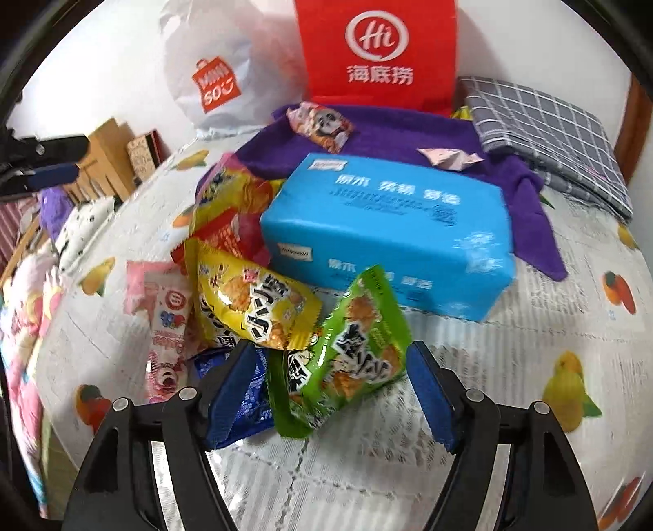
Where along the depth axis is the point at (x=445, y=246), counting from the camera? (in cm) 12 centimeters
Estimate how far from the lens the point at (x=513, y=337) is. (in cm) 14 centimeters
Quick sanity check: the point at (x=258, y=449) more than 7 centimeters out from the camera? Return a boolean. true
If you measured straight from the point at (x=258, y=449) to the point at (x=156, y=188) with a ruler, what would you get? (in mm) 386 millimeters
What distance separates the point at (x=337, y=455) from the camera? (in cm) 11 centimeters
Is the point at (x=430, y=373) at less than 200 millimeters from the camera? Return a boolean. true
